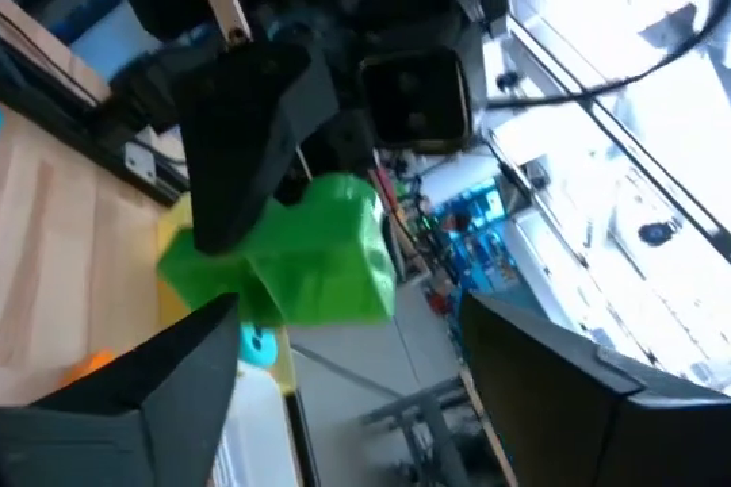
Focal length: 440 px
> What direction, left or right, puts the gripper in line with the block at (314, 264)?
left
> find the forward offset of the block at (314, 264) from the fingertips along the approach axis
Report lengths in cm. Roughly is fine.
1
